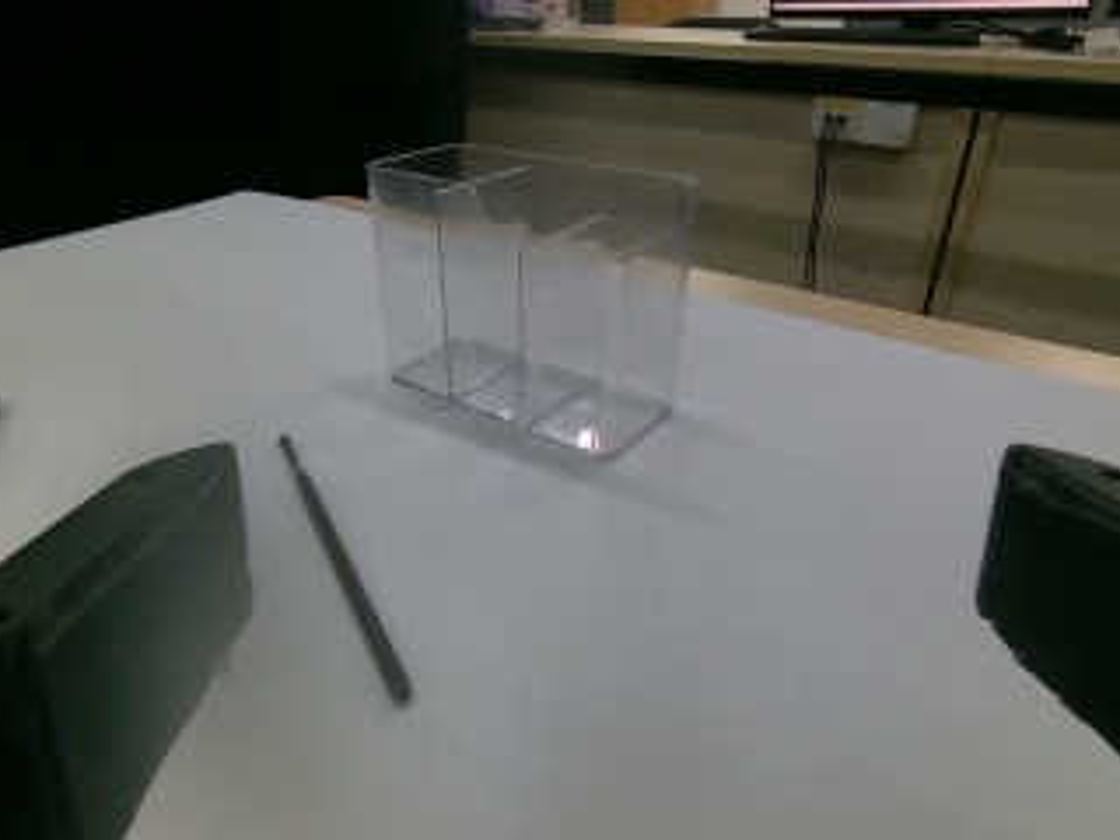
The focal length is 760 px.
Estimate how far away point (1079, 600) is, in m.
0.073
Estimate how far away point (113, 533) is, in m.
0.066
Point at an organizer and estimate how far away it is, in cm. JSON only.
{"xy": [533, 246], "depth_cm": 27.6}
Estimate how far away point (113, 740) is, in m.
0.062
